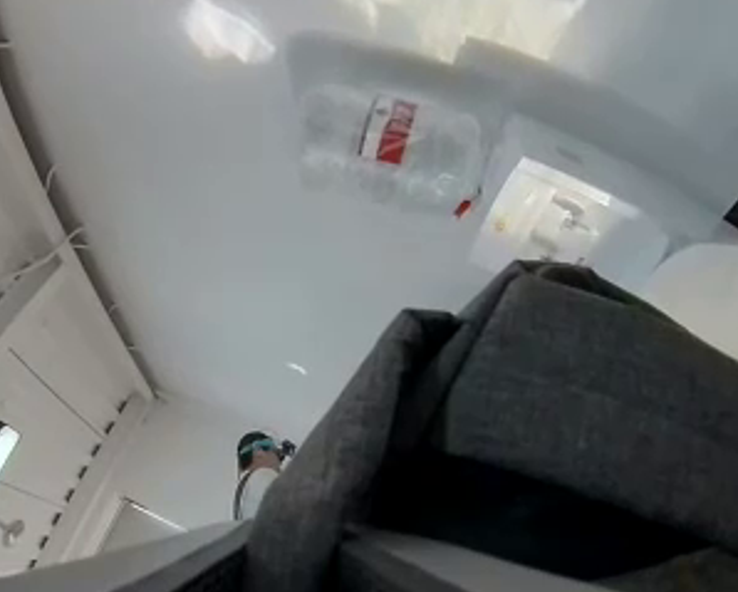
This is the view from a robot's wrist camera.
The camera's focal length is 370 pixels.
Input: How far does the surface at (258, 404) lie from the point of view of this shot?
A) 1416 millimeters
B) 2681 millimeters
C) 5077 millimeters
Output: B)
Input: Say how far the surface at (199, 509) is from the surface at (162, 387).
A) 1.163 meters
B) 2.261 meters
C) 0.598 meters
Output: A)
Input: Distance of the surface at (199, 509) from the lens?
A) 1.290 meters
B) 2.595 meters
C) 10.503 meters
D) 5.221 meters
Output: B)
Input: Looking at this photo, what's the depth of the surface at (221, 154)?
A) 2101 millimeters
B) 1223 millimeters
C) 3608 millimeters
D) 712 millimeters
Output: B)
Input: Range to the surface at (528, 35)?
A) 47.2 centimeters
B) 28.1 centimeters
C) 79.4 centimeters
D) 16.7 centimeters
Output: C)
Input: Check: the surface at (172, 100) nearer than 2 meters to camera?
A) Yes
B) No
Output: A)
